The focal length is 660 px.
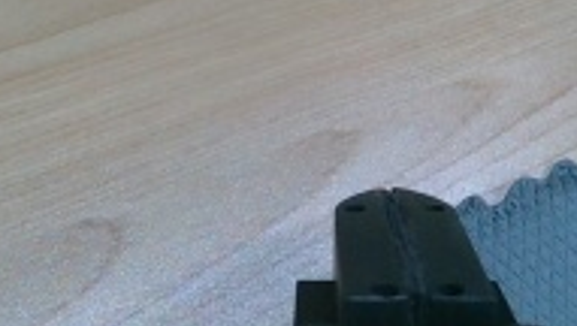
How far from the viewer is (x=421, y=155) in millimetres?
136

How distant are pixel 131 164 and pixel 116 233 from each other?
0.01 m

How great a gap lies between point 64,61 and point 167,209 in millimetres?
43

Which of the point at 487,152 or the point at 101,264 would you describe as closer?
the point at 101,264

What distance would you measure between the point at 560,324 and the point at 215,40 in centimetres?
9.4

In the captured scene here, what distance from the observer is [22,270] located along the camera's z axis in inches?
4.54

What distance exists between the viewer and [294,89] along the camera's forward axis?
14.3 cm

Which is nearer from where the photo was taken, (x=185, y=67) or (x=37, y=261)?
(x=37, y=261)

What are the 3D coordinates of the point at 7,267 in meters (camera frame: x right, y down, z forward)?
(-0.049, 0.018, 0.115)

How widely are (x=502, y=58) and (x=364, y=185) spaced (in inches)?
2.00

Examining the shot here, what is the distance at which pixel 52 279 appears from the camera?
0.12 m

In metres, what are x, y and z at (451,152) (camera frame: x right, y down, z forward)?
(0.034, -0.002, 0.137)

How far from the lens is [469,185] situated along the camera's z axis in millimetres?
133

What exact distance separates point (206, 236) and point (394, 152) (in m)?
0.04

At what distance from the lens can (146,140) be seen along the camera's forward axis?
0.13 meters

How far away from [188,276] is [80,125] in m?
0.04

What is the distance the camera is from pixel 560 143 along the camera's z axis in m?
0.14

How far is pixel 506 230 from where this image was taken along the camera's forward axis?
110 millimetres

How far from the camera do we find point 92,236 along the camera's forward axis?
12.0 centimetres

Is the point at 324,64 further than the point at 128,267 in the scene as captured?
Yes

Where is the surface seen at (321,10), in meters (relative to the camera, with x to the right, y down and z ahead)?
(0.008, -0.036, 0.157)
